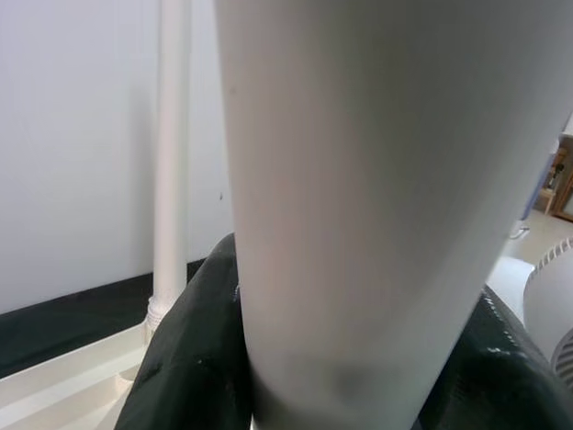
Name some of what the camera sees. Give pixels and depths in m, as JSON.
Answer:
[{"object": "white plastic table leg", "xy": [362, 206], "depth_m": 0.052}]

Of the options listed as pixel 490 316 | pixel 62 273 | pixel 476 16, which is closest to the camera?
pixel 476 16

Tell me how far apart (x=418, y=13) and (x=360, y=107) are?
0.012 m

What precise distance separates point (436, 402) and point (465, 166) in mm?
39

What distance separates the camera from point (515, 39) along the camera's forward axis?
0.134 feet

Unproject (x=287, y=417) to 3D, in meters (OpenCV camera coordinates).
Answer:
(0.000, 0.034, 0.061)

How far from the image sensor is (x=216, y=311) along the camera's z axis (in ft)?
0.202

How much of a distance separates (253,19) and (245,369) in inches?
2.11

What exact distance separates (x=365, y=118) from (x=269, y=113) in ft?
0.043

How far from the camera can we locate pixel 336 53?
44 mm

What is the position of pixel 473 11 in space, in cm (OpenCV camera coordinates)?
(2.0, -2.2, 3.9)

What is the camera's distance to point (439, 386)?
0.060m

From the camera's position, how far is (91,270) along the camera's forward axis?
1.576 ft

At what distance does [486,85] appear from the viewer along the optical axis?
0.043 meters

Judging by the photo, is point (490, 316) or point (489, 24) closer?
point (489, 24)

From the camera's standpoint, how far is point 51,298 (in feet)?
1.512

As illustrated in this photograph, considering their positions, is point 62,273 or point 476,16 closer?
point 476,16

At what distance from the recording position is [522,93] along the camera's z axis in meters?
0.044
